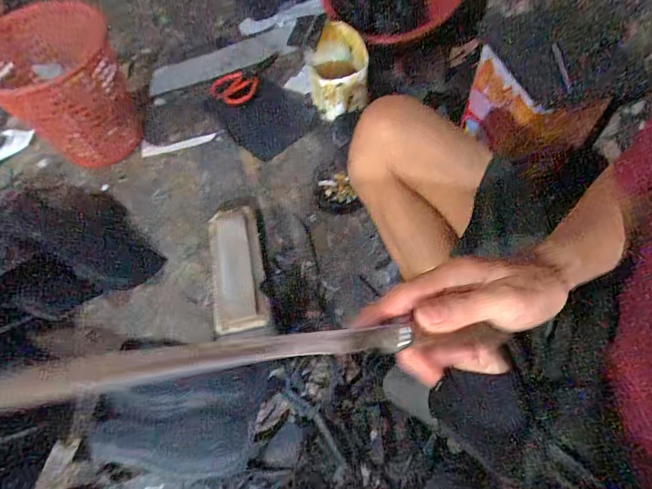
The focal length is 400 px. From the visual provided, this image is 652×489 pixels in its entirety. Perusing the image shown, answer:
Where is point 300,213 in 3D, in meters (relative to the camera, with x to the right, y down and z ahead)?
(-0.050, -0.061, 0.769)

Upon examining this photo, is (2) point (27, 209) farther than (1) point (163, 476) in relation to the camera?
Yes

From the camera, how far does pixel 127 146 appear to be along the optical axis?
874 millimetres

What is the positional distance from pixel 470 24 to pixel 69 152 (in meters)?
0.934

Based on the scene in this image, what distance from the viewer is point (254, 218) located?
2.446ft

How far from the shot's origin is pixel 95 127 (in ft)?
2.660

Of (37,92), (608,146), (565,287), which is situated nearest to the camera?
(565,287)

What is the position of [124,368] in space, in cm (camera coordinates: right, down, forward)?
(-32.6, 20.0, 64.1)

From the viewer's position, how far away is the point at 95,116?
2.595ft

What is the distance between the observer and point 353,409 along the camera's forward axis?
58.8 centimetres

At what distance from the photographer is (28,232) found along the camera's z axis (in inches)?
27.57

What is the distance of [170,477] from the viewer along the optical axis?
558 millimetres

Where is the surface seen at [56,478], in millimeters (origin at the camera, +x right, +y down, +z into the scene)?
(-390, 339, 575)

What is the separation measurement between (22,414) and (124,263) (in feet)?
0.880

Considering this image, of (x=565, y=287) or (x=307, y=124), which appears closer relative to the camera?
(x=565, y=287)

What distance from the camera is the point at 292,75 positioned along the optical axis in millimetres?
930

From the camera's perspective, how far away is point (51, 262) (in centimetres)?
68.1

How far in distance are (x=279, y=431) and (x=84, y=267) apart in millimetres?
443

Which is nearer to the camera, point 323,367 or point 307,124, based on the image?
point 323,367

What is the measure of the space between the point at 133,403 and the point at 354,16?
889 millimetres

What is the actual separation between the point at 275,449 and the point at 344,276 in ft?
0.965

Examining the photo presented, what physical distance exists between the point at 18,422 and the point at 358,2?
98.4cm

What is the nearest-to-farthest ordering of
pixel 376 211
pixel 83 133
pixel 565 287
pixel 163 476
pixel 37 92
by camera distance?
pixel 565 287 < pixel 376 211 < pixel 163 476 < pixel 37 92 < pixel 83 133
